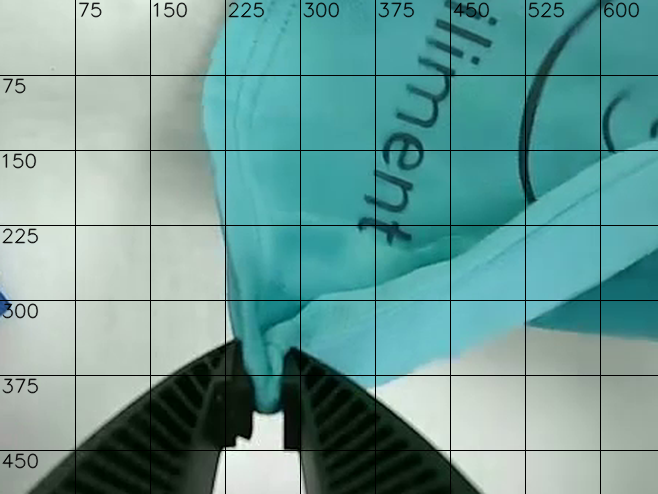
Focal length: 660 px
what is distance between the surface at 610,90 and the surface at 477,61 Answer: roughly 1.7 inches
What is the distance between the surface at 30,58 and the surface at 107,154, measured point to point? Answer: roughly 1.6 inches
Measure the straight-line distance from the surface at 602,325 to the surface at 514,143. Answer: roughly 2.6 inches
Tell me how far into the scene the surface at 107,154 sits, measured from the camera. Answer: roughly 8.9 inches
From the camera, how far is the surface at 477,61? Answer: roughly 8.5 inches
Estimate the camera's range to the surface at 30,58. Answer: roughly 8.6 inches
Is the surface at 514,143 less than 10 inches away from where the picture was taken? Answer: yes
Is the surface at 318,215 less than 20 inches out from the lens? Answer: yes
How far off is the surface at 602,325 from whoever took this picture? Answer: roughly 8.9 inches
